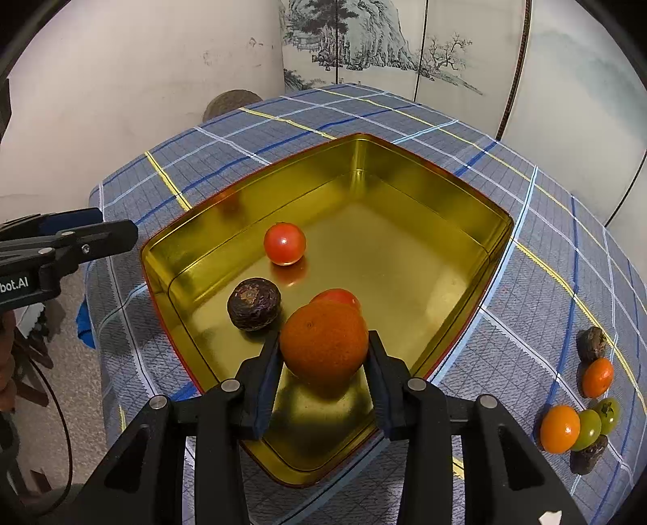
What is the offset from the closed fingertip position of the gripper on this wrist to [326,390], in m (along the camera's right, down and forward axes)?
(0.002, 0.032, 0.006)

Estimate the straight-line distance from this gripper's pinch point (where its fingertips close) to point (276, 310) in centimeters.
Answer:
3.6

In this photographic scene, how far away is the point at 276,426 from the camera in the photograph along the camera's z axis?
12.2 cm

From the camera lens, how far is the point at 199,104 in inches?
44.80

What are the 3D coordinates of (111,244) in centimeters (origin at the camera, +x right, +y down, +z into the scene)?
(-11.4, -1.6, 9.8)

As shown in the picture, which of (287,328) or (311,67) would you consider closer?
(287,328)

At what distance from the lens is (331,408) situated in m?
0.129

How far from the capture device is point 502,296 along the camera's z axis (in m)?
0.169

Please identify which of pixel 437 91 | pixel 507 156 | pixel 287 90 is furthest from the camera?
pixel 287 90

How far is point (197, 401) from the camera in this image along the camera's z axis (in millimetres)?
71

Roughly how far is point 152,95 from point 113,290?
1.481m

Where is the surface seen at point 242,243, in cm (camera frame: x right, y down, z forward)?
(-6.6, -2.6, 19.9)

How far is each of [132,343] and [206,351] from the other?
70mm

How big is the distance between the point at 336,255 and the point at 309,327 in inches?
4.02

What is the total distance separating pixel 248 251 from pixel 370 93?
0.549 m

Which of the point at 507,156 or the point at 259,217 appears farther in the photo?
the point at 507,156

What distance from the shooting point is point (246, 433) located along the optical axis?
2.45 inches

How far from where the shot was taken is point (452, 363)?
14.1cm

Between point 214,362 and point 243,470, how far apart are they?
7.3 centimetres

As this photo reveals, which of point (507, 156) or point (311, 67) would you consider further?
point (311, 67)

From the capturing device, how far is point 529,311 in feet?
0.521

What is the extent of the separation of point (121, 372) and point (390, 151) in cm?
30.3

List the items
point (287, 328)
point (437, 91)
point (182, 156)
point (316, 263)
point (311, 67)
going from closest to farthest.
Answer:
point (287, 328), point (316, 263), point (182, 156), point (437, 91), point (311, 67)

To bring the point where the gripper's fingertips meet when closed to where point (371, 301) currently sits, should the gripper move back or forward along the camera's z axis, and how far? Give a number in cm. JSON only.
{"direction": "forward", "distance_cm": 4.0}

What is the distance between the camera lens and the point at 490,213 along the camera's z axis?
6.70 inches

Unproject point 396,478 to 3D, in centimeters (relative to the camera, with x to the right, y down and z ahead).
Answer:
(4.3, 11.8, 10.1)

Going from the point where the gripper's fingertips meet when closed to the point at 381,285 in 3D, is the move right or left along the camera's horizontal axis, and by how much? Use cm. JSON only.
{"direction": "right", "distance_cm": 4.2}
